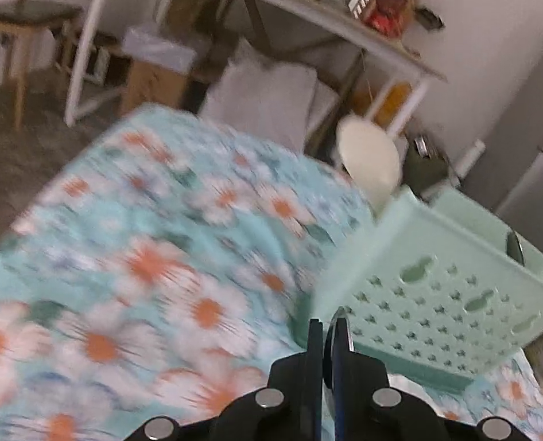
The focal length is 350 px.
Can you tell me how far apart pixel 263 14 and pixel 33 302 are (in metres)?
2.045

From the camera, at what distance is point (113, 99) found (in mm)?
1483

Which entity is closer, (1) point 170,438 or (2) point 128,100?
(1) point 170,438

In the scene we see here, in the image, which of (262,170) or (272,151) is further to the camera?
(272,151)

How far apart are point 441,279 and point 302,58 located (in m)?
1.946

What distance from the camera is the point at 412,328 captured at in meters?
0.230

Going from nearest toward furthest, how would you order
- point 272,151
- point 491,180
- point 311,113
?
1. point 272,151
2. point 311,113
3. point 491,180

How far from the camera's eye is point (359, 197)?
0.437m

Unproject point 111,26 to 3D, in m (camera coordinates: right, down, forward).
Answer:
(-1.005, -1.163, 1.742)

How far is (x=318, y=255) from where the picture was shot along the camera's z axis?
326 mm

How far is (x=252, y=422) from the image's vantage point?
6.6 centimetres

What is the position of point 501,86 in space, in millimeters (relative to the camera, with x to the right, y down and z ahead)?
(1493, -942, 1871)

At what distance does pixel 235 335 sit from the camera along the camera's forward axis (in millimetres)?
213

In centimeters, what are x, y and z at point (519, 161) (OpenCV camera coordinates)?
(141.0, -37.2, 165.8)

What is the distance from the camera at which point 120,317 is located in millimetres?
187

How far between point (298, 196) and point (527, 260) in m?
0.241

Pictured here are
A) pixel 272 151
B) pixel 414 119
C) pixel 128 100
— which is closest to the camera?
pixel 272 151

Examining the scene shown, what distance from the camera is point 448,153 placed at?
7.121ft

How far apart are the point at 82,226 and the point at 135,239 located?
47mm

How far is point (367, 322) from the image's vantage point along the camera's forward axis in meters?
0.235

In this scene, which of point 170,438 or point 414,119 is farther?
point 414,119

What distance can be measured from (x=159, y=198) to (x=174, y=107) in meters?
1.094

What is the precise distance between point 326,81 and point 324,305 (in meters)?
1.653
